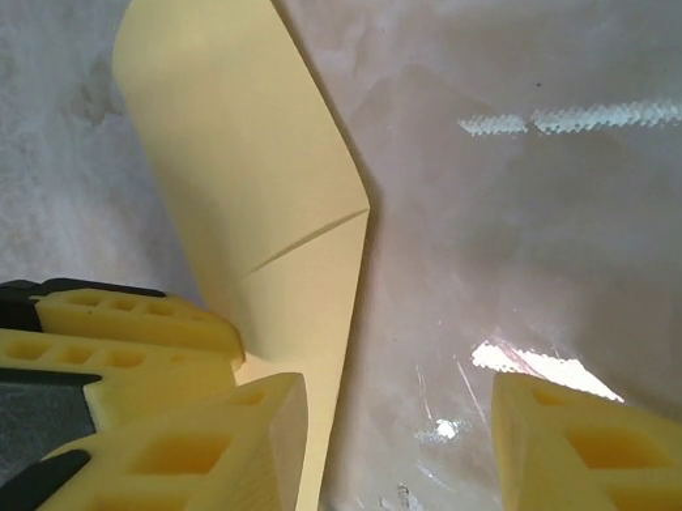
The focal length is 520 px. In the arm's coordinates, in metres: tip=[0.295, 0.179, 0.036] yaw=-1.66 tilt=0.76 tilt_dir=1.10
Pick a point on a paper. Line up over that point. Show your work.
Paper: pixel (241, 145)
Spot straight below the gripper: (484, 343)
Gap right in the picture: about -0.089 m
Gap up in the picture: about 0.039 m
Picture right, in the arm's axes = (cos(yaw), sin(yaw)) = (cos(-1.66), sin(-1.66)) = (-0.089, -0.996)
Picture up, in the arm's axes = (-sin(yaw), cos(yaw)) = (0.996, -0.089)
Move = gap right * picture right + gap up * picture up = -0.089 * (-0.089, -0.996) + 0.039 * (0.996, -0.089) = (0.047, 0.085) m
Goal = tip + move = (0.295, 0.179) + (0.047, 0.085) = (0.342, 0.264) m
Length of the move = sqrt(0.047^2 + 0.085^2) = 0.097 m
Lined up to begin with (within 0.02 m)? 0.097 >= 0.02, so no
